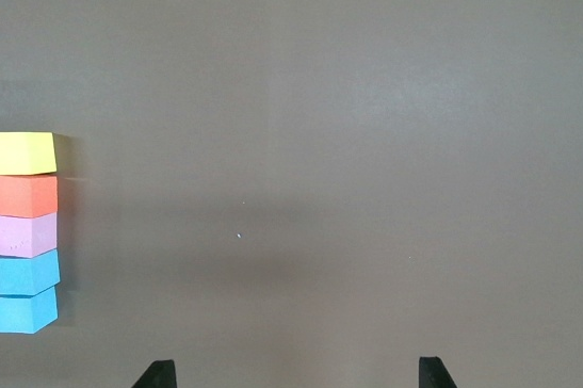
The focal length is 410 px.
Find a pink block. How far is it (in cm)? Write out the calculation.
Position in the image: (18, 237)
Opposite edges: (23, 217), (25, 257)
Apparent size = √((25 − 23)² + (257 − 217)²) = 40 px
Physical size ≈ 6.2 cm
Distance from the camera = focal length × physical size ÷ apparent size = 410 × 6.2 ÷ 40 = 63.5 cm
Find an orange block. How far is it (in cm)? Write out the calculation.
Position in the image: (18, 196)
Opposite edges: (23, 176), (23, 216)
Apparent size = 216 − 176 = 40 px
Physical size ≈ 6.1 cm
Distance from the camera = focal length × physical size ÷ apparent size = 410 × 6.1 ÷ 40 = 62.5 cm
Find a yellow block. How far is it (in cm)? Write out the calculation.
Position in the image: (18, 154)
Opposite edges: (20, 132), (20, 174)
Apparent size = 174 − 132 = 42 px
Physical size ≈ 6.1 cm
Distance from the camera = focal length × physical size ÷ apparent size = 410 × 6.1 ÷ 42 = 59.5 cm
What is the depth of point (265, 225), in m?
0.67
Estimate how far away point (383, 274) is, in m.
0.68
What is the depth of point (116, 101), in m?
0.64
